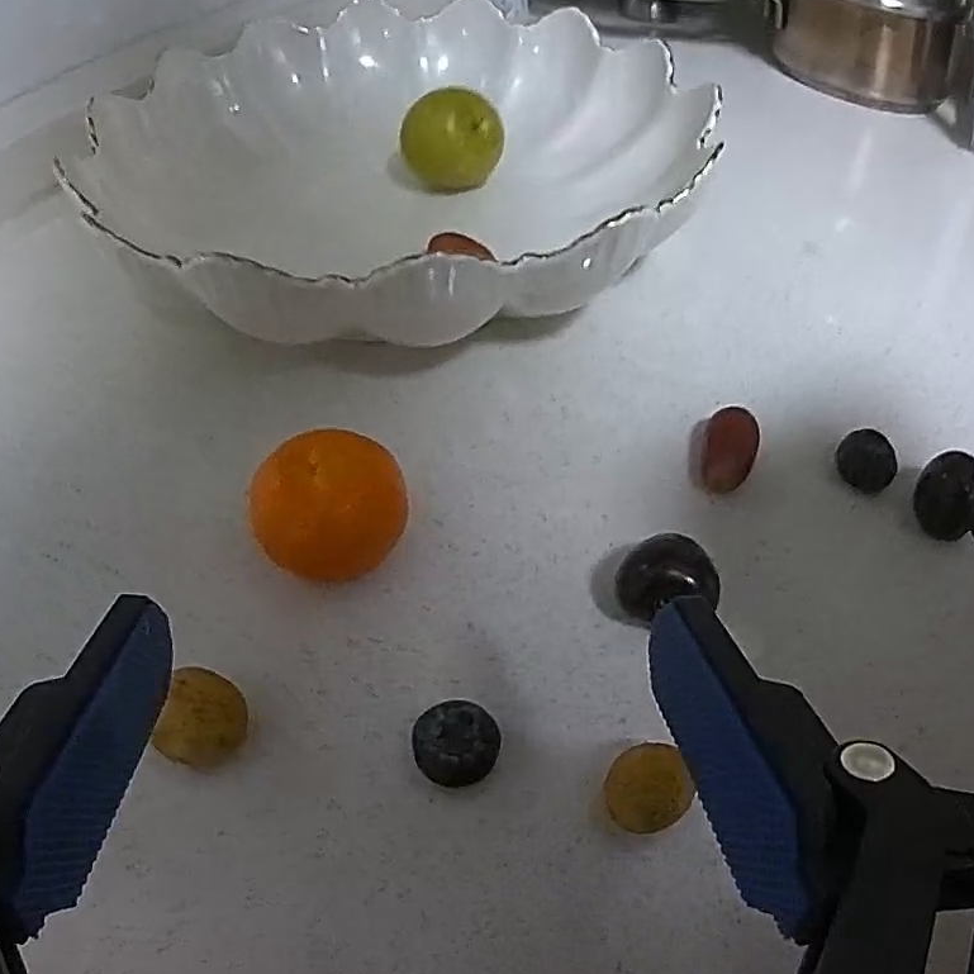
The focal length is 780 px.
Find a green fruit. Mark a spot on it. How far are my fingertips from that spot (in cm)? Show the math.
Where the fingertips would meet: pixel (408, 601), depth ≈ 13.1 cm
Green fruit: pixel (451, 139), depth ≈ 35.1 cm
Ahead = object depth - fingertip depth = 35.1 - 13.1 = 22.0 cm
Right of the fingertips ≈ 2.0 cm
Down from the fingertips ≈ -15.6 cm
Total distance = √(ahead² + right² + down²) = √(22.0² + 2.0² + (-15.6)²) = 27.0 cm
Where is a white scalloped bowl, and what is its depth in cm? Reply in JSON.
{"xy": [584, 137], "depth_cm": 37.3}
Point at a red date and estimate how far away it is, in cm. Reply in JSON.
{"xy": [726, 447], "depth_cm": 23.3}
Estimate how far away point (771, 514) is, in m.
0.228
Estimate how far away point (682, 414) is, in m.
0.263
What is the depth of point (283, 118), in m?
0.398
